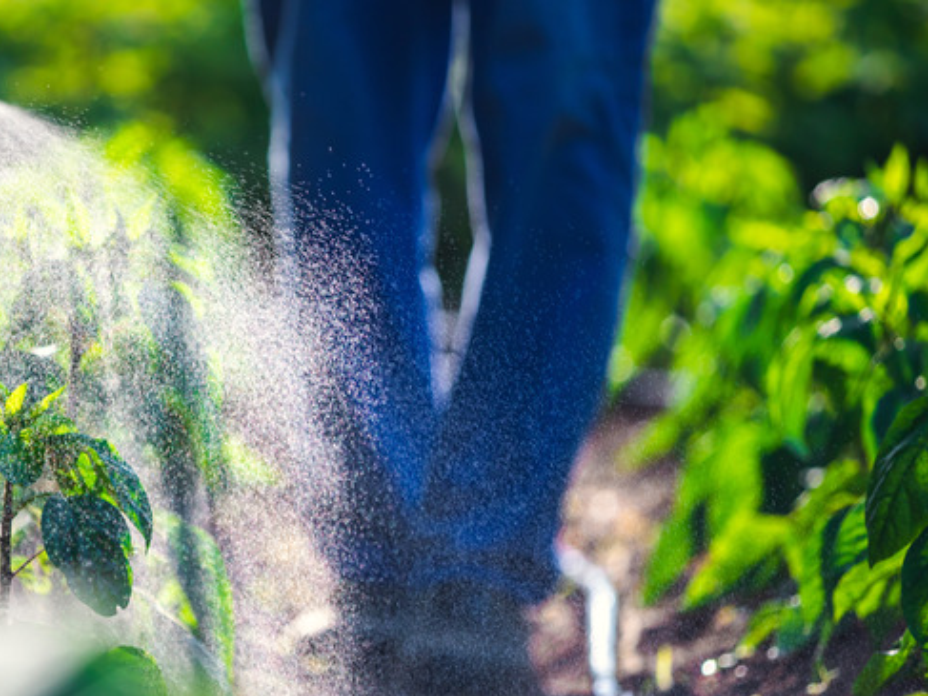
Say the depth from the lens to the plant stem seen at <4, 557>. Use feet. The plant stem seen at <4, 557> sits about 4.2 ft away.
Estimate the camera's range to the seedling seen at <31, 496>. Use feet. The seedling seen at <31, 496> sits about 4.3 ft away.
